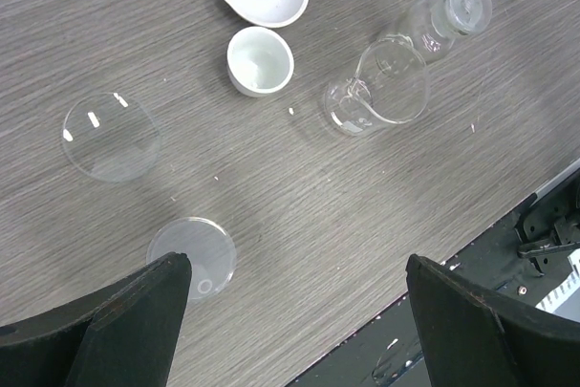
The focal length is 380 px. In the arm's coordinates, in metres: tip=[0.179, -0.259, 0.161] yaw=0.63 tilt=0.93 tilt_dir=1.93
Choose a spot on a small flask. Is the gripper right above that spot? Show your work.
Small flask: at (438, 19)
Going straight down, the gripper lands at: (234, 242)
Offset right in the image ≈ 0.125 m
Offset up in the image ≈ 0.155 m
Image right, in the arm's axes = (cos(yaw), sin(yaw)) = (cos(0.63), sin(0.63)) = (0.808, 0.589)
Image up, in the arm's axes = (-sin(yaw), cos(yaw)) = (-0.589, 0.808)
Move = offset right × image right + offset up × image up = 0.125 × (0.808, 0.589) + 0.155 × (-0.589, 0.808) = (0.010, 0.199) m
Target = tip + move = (0.179, -0.259) + (0.010, 0.199) = (0.189, -0.060) m
Length of the move = √(0.010² + 0.199²) = 0.199 m
Lined up (within 0.02 m)? 0.199 ≥ 0.02, so no
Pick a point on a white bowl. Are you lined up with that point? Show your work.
White bowl: at (272, 7)
Going straight down, the gripper lands at: (234, 242)
Offset right in the image ≈ 0.024 m
Offset up in the image ≈ 0.178 m
Image right, in the arm's axes = (cos(yaw), sin(yaw)) = (cos(0.63), sin(0.63)) = (0.808, 0.589)
Image up, in the arm's axes = (-sin(yaw), cos(yaw)) = (-0.589, 0.808)
Move = offset right × image right + offset up × image up = 0.024 × (0.808, 0.589) + 0.178 × (-0.589, 0.808) = (-0.085, 0.158) m
Target = tip + move = (0.179, -0.259) + (-0.085, 0.158) = (0.094, -0.101) m
Length of the move = √((-0.085)² + 0.158²) = 0.179 m
Lined up (within 0.02 m)? 0.179 ≥ 0.02, so no
